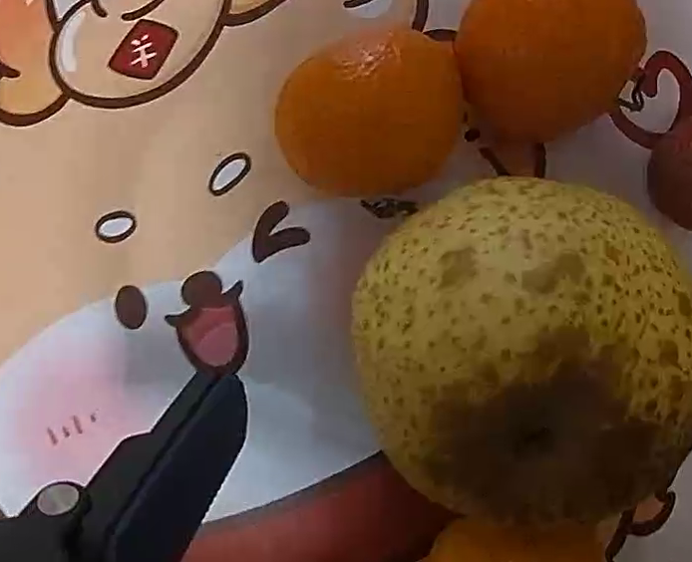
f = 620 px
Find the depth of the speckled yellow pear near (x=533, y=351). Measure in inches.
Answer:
About 3.3 in
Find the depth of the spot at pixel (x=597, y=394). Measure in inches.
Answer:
About 3.4 in
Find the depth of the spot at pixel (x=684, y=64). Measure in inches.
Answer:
About 5.7 in
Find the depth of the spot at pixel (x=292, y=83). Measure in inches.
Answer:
About 4.7 in
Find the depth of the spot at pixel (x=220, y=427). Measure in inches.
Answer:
About 4.3 in
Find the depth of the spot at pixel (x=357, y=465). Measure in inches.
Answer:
About 5.6 in
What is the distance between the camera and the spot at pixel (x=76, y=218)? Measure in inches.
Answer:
About 5.7 in
